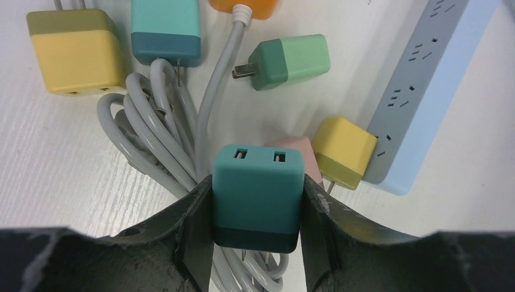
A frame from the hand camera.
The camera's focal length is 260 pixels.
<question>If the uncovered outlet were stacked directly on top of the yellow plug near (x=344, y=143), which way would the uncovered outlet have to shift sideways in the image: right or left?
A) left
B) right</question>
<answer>A</answer>
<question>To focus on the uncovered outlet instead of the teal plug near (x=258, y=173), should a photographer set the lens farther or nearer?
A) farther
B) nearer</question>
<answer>A</answer>
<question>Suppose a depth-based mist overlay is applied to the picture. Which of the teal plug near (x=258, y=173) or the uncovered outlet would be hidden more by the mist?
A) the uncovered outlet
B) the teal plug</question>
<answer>A</answer>
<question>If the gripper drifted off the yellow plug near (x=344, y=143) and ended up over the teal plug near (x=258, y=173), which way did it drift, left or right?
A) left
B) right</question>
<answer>A</answer>
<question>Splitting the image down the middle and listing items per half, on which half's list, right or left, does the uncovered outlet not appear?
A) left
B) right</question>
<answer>A</answer>
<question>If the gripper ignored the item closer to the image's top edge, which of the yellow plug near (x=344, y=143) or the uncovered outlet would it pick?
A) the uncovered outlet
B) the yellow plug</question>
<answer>B</answer>
